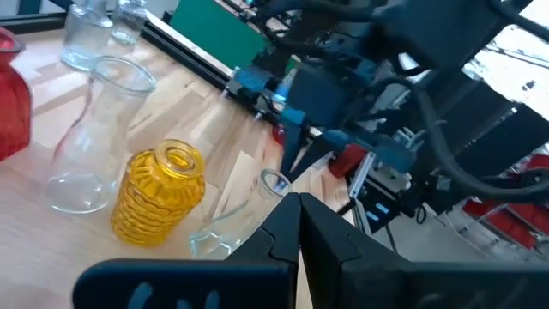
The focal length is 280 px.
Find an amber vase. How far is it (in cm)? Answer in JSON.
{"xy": [163, 187], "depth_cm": 23.2}
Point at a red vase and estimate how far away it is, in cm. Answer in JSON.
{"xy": [14, 88], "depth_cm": 22.7}
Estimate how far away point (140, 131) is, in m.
0.45
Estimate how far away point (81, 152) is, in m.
0.25
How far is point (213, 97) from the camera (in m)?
0.68
